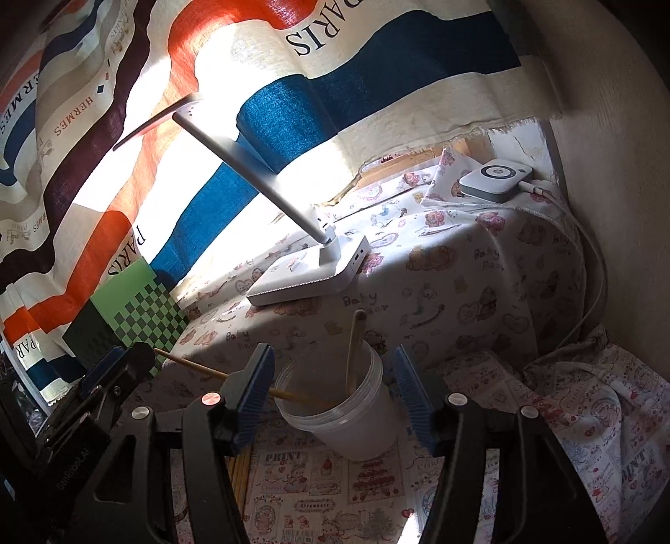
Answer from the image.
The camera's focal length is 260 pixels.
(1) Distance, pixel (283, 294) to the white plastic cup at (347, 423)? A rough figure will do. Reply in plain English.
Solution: It's about 131 millimetres.
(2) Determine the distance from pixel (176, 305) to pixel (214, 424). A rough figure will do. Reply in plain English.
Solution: 363 millimetres or so.
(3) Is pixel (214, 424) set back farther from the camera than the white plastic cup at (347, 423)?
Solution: No.
